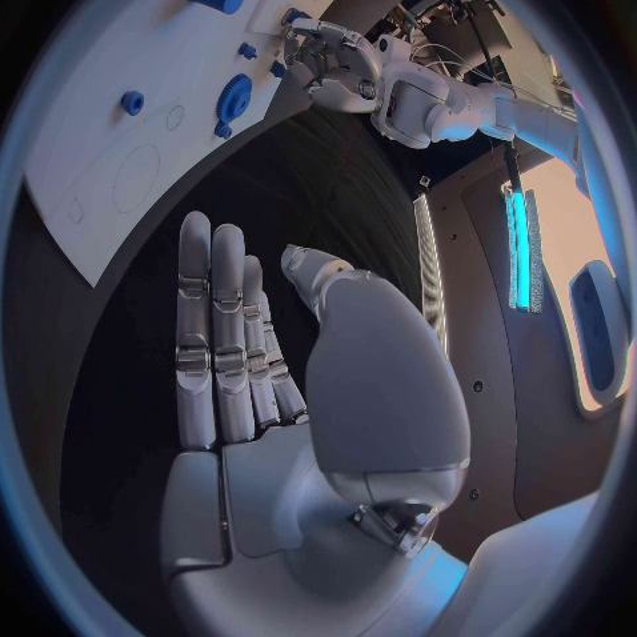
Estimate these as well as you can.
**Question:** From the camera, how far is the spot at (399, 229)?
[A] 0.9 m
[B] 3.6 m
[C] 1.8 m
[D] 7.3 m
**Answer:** [C] 1.8 m

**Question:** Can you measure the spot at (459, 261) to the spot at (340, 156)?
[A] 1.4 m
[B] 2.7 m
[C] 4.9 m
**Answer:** [A] 1.4 m

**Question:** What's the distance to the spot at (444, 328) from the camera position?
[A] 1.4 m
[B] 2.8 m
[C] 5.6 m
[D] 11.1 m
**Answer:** [A] 1.4 m

